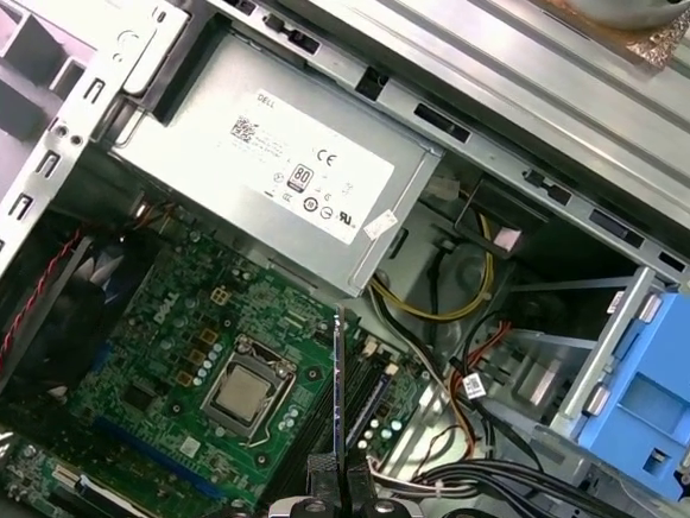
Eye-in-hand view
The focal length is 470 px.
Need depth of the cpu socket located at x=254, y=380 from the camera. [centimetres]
35.0 cm
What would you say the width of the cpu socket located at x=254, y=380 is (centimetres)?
5.0 cm
